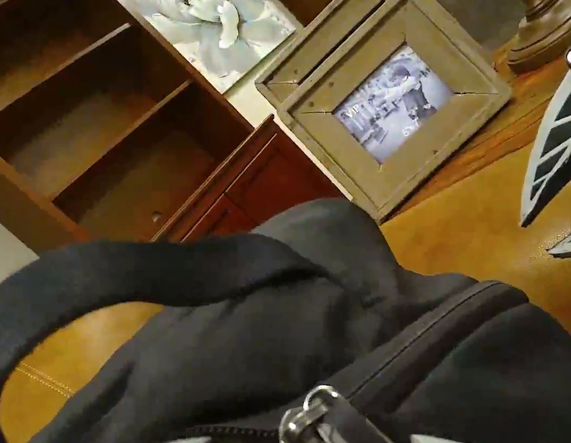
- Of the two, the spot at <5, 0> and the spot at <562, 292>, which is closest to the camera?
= spot at <562, 292>
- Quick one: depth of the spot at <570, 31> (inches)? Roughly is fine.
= 30
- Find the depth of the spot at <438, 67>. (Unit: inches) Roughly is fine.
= 34
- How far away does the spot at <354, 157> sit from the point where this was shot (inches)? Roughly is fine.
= 34
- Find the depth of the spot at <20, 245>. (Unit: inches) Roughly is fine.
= 71
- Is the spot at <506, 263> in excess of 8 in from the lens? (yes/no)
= yes
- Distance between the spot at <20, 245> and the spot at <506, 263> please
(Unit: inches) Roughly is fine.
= 70
